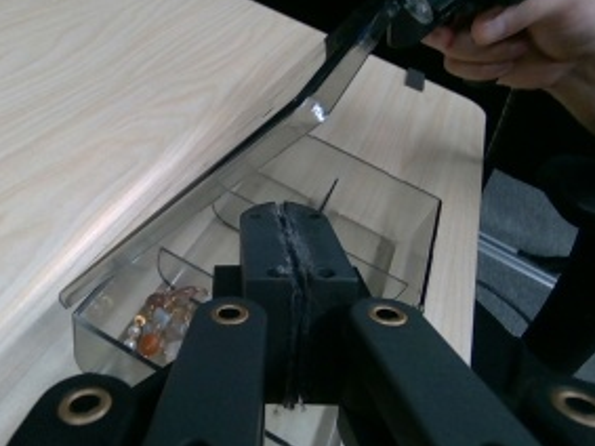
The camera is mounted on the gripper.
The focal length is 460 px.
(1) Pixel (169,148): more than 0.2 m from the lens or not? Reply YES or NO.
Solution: YES
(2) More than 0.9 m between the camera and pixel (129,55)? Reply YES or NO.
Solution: NO
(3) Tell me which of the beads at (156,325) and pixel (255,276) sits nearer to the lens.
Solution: pixel (255,276)
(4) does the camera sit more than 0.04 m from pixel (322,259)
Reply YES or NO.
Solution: YES
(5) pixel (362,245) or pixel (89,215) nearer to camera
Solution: pixel (89,215)
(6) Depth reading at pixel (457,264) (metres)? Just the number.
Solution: 0.327
